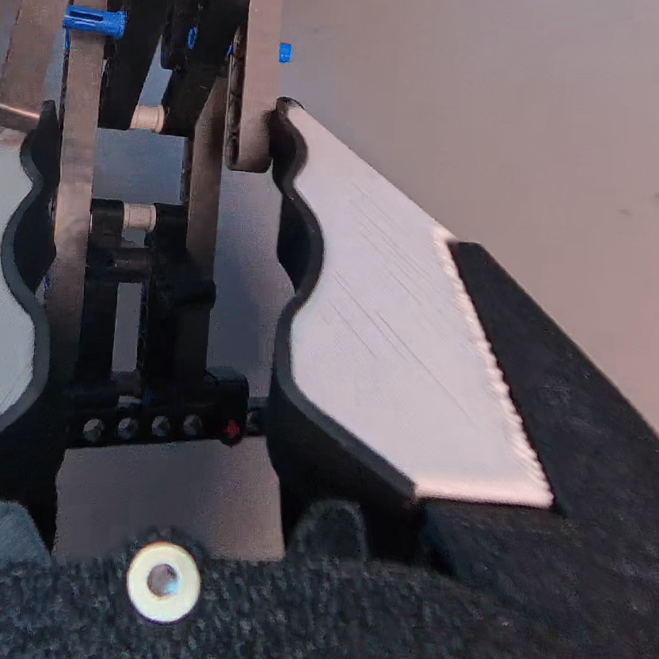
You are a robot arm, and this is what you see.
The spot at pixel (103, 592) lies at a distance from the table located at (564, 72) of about 19.3 cm.
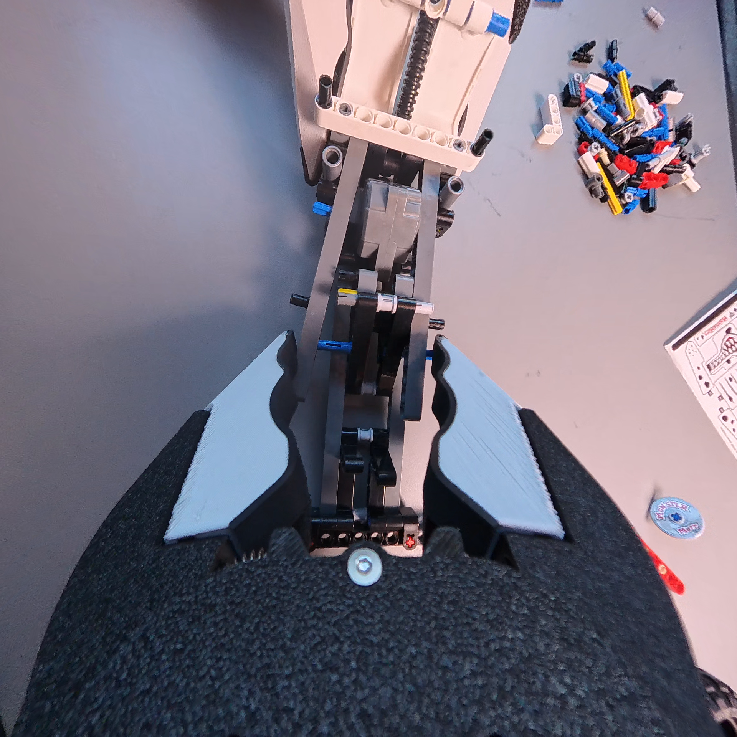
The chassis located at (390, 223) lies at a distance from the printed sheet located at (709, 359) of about 25.8 cm.
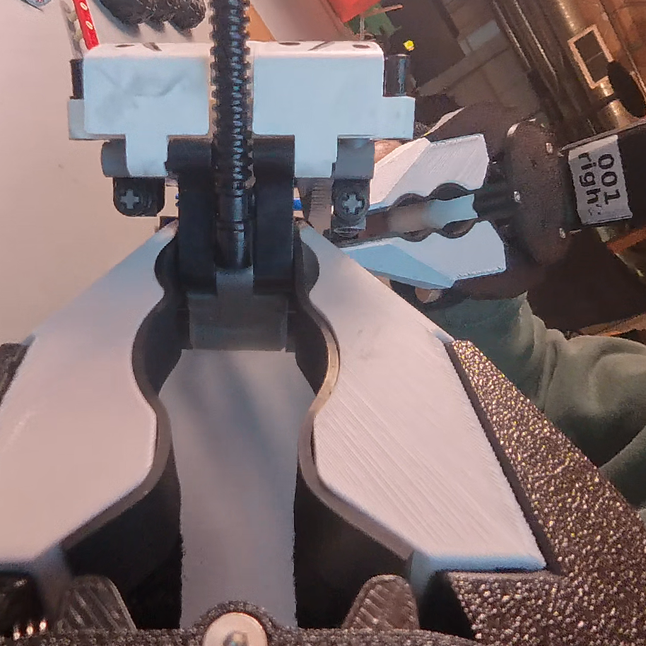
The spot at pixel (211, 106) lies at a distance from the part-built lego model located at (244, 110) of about 0.8 cm.
